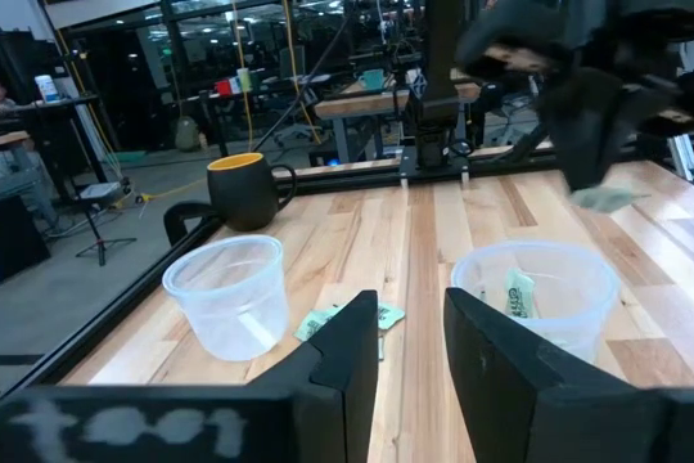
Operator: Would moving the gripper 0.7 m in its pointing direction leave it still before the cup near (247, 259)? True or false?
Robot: false
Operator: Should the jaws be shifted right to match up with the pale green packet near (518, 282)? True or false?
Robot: true
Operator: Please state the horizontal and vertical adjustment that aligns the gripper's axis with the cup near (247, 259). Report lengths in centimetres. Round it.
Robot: left 14, down 11
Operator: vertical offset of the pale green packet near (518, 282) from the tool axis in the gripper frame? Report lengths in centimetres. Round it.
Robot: down 7
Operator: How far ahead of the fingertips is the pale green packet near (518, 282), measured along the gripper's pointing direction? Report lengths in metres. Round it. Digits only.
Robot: 0.16
